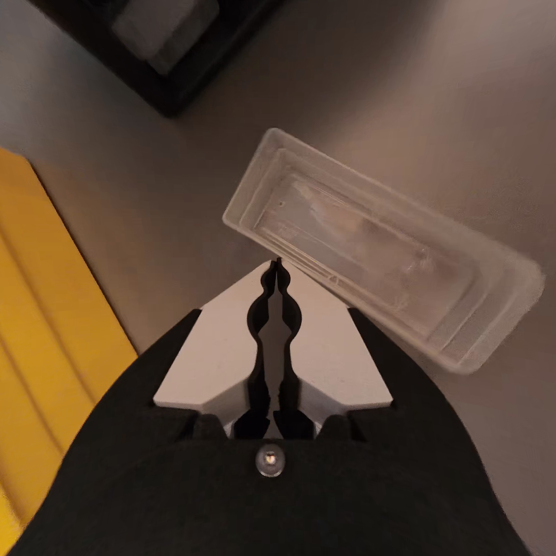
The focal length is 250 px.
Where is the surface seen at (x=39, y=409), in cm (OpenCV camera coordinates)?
(-12.2, 6.8, 12.8)

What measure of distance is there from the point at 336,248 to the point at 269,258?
1.81 inches

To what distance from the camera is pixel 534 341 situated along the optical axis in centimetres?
13.9

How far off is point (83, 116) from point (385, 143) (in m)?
0.24

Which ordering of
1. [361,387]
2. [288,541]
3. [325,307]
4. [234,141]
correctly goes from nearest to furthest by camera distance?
[288,541] → [361,387] → [325,307] → [234,141]

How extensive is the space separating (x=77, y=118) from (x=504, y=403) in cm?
36.8

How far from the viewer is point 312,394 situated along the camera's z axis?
0.07 meters

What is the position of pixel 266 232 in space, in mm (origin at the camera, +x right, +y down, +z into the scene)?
(-8, -31, 177)

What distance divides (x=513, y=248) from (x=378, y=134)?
10.1cm

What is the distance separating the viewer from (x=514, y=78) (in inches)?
5.47

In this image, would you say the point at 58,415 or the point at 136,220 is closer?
the point at 58,415

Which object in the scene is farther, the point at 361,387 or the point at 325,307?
the point at 325,307

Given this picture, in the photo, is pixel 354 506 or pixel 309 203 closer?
pixel 354 506

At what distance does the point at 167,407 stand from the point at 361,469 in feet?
0.15

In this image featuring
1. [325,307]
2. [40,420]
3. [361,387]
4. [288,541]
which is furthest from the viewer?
[40,420]

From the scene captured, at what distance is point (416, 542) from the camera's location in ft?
0.13

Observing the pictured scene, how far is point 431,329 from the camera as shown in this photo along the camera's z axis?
152mm

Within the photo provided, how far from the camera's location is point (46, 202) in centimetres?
21.5

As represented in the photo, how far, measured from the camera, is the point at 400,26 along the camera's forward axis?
15.2 centimetres

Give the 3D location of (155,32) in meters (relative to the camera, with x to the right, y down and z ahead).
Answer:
(-0.064, -0.130, 0.137)

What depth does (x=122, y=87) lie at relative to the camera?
0.20 metres

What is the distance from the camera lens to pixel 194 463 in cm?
4.9

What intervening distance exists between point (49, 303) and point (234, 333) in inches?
6.20
